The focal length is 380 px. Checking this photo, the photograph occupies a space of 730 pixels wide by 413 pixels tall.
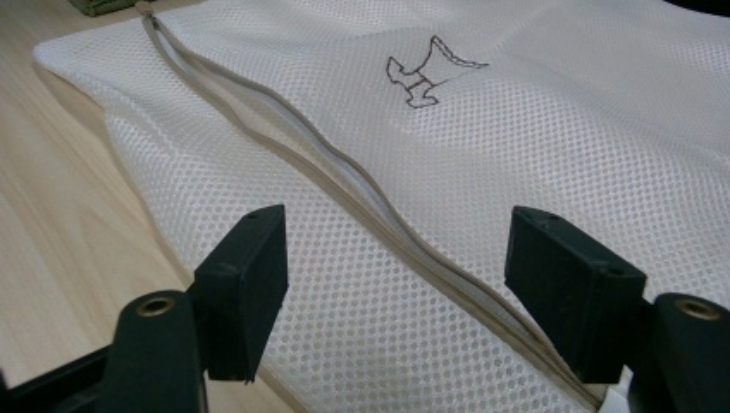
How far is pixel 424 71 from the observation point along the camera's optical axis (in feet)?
0.844

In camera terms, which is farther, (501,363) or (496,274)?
(496,274)

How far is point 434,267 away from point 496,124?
0.109 meters

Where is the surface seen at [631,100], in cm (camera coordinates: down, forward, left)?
(-7.7, 27.1, -19.5)

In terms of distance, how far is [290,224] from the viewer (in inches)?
6.99

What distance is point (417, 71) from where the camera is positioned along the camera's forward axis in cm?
25.5

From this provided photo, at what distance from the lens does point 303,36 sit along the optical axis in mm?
277

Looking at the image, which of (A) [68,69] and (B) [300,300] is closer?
(B) [300,300]

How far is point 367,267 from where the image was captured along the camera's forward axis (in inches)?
6.62

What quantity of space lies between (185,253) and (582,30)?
365 mm

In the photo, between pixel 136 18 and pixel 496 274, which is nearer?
pixel 496 274

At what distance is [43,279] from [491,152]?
0.226 metres

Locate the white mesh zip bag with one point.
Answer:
(481, 155)

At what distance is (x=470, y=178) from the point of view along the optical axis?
0.208 m

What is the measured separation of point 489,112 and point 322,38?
136mm

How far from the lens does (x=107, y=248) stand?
0.543ft

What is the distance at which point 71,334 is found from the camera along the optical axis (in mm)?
142

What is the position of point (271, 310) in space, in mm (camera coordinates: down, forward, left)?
(23, 83, 21)
